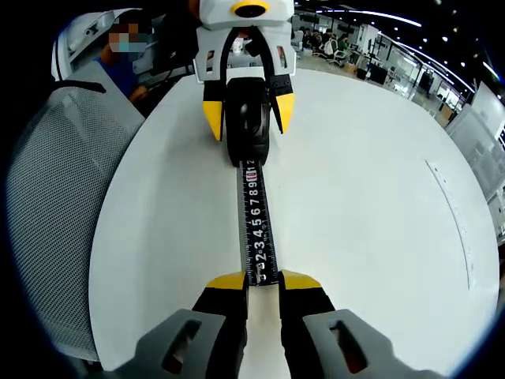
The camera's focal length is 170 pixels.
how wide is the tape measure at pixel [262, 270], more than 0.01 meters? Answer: Yes
